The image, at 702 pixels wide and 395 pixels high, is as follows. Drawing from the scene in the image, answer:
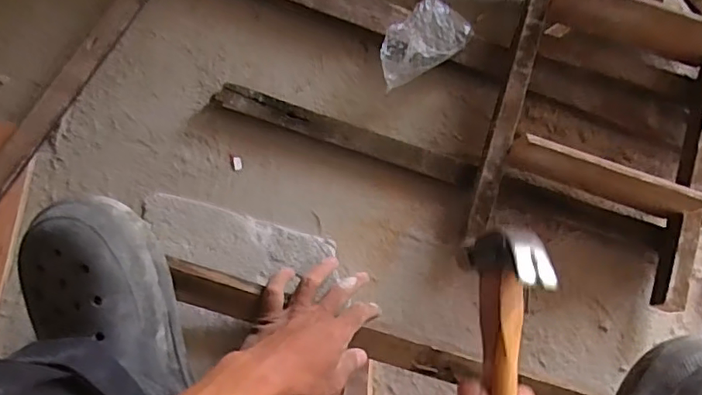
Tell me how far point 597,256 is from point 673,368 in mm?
161

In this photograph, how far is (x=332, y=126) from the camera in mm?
657

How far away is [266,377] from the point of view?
0.40m

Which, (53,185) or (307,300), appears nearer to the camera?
(307,300)

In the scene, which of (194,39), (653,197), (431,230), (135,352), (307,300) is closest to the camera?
(135,352)

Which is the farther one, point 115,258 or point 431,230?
point 431,230

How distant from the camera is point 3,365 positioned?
346 mm

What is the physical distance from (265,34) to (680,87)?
20.57 inches

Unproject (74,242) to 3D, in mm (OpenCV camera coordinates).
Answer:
(-210, 34, 422)

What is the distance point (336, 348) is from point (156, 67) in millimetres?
438

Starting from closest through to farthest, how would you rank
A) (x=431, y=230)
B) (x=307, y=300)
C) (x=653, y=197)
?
(x=307, y=300) → (x=653, y=197) → (x=431, y=230)

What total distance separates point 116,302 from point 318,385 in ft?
0.56

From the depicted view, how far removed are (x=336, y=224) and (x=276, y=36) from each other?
265mm

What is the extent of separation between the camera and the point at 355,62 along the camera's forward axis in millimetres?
709

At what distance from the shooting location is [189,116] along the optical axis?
0.68 metres

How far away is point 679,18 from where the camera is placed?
620mm

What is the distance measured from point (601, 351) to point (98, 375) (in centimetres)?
50.4

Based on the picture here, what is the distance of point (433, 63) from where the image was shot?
67.7cm

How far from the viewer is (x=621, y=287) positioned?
0.63 m

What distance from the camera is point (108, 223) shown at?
43.5 centimetres

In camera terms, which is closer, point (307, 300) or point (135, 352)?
point (135, 352)

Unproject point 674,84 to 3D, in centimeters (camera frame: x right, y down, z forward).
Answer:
(38.9, -13.7, 66.9)

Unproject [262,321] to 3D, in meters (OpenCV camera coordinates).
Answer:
(-0.079, 0.110, 0.494)
